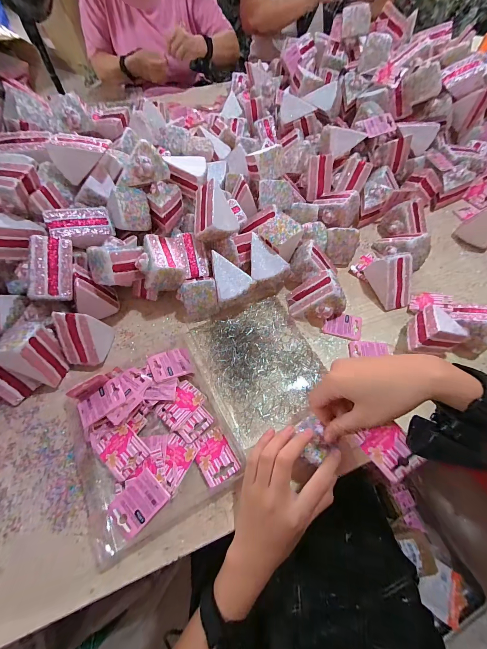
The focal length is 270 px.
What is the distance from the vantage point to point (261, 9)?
3.117 feet

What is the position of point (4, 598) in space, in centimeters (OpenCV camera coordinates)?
(-25.3, 29.1, 28.8)

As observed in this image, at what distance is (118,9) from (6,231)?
100.0cm

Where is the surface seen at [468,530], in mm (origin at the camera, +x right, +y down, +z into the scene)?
(722, 662, 873)

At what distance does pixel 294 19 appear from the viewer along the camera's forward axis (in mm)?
917

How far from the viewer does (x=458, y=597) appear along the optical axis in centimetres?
77.1

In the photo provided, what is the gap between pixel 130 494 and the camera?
0.313 meters

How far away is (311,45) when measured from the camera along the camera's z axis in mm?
698

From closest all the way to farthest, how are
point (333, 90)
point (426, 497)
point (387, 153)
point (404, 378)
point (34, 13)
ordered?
point (404, 378), point (387, 153), point (333, 90), point (426, 497), point (34, 13)

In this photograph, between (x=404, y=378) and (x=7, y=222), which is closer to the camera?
(x=404, y=378)

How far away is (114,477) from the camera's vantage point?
0.323 metres

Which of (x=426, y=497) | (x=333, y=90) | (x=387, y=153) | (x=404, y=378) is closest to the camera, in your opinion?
(x=404, y=378)

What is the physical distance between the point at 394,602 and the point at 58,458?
478 mm

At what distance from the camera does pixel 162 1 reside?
86.7 cm

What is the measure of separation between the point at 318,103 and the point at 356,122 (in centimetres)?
10.1

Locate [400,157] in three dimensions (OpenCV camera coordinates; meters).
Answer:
(0.326, -0.347, 0.564)

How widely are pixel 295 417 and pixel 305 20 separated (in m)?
1.292

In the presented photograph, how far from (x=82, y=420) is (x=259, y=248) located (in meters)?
0.348

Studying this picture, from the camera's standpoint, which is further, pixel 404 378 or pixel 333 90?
pixel 333 90

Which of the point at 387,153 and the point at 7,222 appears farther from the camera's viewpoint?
the point at 387,153

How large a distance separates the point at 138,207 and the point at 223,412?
34.5 cm

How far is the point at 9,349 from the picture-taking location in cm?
32.7

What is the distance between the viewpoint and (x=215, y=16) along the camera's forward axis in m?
0.903
